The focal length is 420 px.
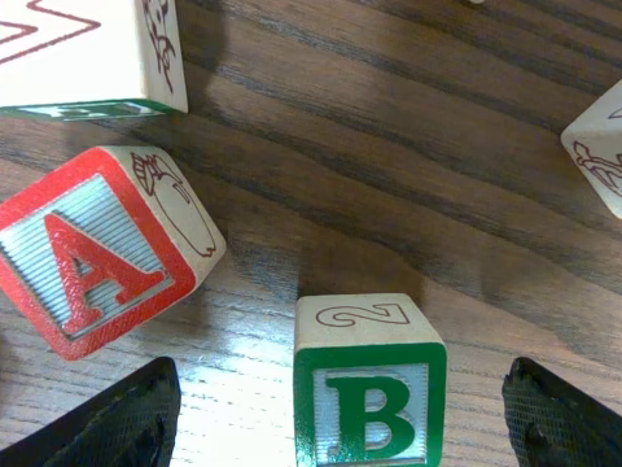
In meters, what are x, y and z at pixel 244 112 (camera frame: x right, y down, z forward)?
(-0.015, -0.028, 0.100)

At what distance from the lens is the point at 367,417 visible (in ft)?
0.27

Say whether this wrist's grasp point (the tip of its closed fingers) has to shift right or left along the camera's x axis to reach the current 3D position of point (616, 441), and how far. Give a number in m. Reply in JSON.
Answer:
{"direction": "right", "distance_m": 0.039}

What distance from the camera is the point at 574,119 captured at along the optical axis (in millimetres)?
102

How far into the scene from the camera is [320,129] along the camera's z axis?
10.1 centimetres

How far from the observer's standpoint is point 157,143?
101 mm

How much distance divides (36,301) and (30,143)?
0.04m

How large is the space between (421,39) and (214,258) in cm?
6.9

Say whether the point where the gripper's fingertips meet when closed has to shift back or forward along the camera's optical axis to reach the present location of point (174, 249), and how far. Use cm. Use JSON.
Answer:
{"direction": "back", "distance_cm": 2.0}

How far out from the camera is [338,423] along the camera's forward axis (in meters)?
0.08

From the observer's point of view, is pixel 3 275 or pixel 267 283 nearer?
pixel 3 275

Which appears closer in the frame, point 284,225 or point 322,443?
point 322,443

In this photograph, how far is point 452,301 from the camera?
0.11 meters

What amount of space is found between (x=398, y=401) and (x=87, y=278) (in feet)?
0.20

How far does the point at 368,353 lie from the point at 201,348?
0.166ft

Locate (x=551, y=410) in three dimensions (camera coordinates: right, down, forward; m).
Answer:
(0.042, 0.031, 0.070)

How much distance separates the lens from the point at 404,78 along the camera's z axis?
0.325 feet

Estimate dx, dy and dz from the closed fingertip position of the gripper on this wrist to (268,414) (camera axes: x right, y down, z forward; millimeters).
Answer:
(-17, 15, 20)

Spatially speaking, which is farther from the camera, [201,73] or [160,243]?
[201,73]

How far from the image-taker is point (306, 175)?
0.338 ft

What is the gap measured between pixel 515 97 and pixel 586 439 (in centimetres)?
7.6

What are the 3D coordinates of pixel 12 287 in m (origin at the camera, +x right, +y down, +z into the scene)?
(-0.052, 0.009, 0.076)

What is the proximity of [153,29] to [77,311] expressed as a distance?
5.2cm

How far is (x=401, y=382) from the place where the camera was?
0.265 ft

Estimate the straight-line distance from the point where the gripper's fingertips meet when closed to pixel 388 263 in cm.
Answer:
3.2
